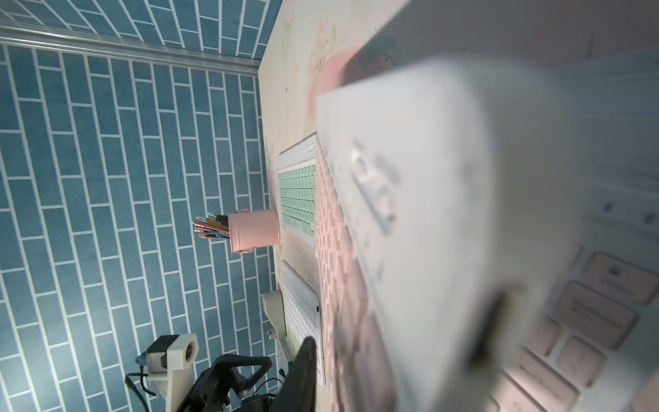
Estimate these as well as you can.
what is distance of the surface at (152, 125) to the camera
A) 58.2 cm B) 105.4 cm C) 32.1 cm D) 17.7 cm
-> A
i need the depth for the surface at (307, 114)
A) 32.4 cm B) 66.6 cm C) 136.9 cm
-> A
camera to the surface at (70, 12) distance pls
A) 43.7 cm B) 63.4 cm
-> A
